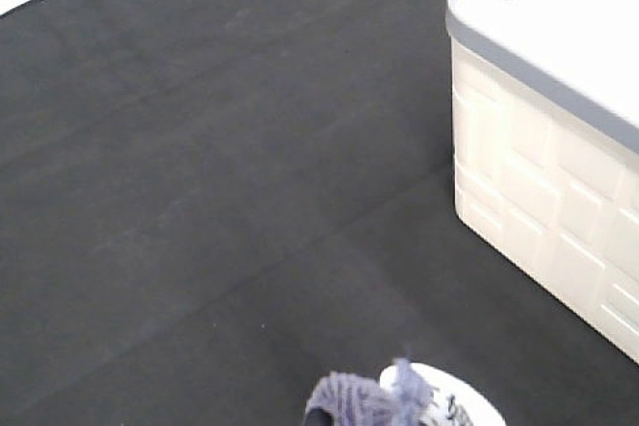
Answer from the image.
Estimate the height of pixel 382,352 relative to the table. It's 0.0 centimetres up.
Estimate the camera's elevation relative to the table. It's 46.1 centimetres up.
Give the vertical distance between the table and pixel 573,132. It's 17.9 centimetres up.
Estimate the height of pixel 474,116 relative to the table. It's 13.7 centimetres up.
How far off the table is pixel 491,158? Its height is 10.7 centimetres.
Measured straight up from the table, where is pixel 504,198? Its height is 7.4 centimetres.
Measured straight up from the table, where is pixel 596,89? Its height is 21.3 centimetres.
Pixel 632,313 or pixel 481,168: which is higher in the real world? Pixel 481,168 is higher.
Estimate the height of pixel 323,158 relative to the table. Its height is 0.0 centimetres.
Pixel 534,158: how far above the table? It's 13.5 centimetres up.
